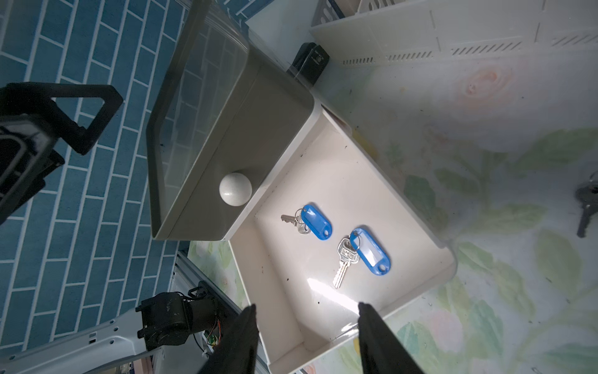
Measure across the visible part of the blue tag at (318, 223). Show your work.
Real span: about 4.6 cm
Edge pixels: (303, 207), (330, 236)
Span in pixels = sqrt((330 - 303)^2 + (236 - 207)^2) = 40 px
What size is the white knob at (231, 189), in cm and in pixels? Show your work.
Real span: about 2.9 cm
Edge pixels: (219, 189), (252, 189)
Span in pixels = 252 - 219 = 33 px
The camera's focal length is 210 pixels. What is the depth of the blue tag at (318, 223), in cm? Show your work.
Depth = focal length * real span / span in pixels = 210 * 4.6 / 40 = 24.1 cm
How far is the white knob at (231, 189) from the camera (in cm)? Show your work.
Depth = focal length * real span / span in pixels = 210 * 2.9 / 33 = 18.5 cm
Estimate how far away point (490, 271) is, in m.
0.207
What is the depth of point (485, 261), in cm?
21.0
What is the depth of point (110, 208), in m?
0.577
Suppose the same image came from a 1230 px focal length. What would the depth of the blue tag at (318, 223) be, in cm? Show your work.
Depth = focal length * real span / span in pixels = 1230 * 4.6 / 40 = 141.4 cm
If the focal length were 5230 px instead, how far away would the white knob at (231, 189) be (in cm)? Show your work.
Depth = focal length * real span / span in pixels = 5230 * 2.9 / 33 = 459.6 cm
